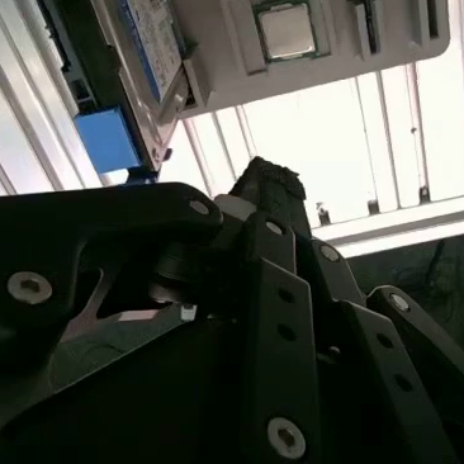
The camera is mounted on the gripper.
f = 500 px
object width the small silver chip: 31 mm
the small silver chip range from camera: 316 mm
